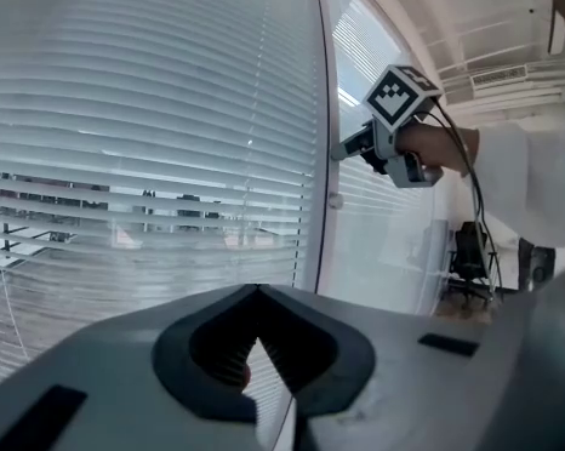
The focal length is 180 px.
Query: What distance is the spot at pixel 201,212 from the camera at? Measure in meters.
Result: 0.248 meters
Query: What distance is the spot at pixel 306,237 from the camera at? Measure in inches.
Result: 14.6 inches
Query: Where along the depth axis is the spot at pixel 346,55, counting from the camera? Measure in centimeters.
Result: 41.2 centimeters
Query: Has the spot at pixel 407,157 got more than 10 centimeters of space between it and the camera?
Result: Yes
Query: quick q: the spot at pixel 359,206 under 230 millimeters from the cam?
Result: No
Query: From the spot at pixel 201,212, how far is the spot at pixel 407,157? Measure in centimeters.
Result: 30.1 centimeters
